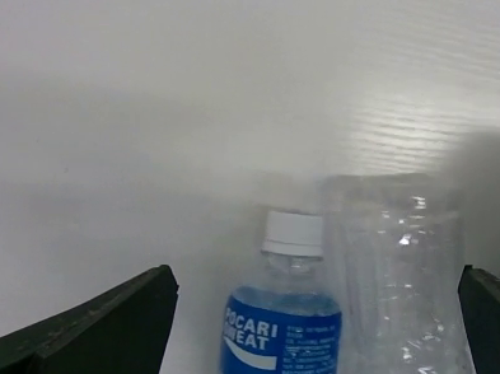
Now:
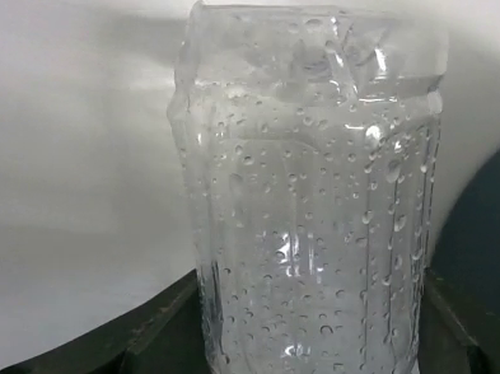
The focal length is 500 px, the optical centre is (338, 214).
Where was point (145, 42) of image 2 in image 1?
[277, 181]
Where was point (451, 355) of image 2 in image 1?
on the gripper
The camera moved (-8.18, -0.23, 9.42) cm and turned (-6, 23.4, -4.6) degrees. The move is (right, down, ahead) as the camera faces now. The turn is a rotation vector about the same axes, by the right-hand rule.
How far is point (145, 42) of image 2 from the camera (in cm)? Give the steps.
In image 1: (277, 181)
Lens distortion: small
With the camera's turn undone = (277, 181) rotated by (6, -23.4, 4.6) degrees = (48, 103)
Disparity in x = 48 - 145 = -97 px
Pixels from centre = 48 - 338 = -290 px
Depth = (focal length * move right - pixels from centre * move ahead) / disparity = (500 * (-8.18) - (-290) * 9.42) / (-97) = (-4090 - (-2731.8)) / (-97) = -1358.2 / (-97) = 14.0 cm
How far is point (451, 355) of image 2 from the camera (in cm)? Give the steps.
In image 1: it moves with the camera, so can't triangulate
Depth by eye ~ 10.1 cm
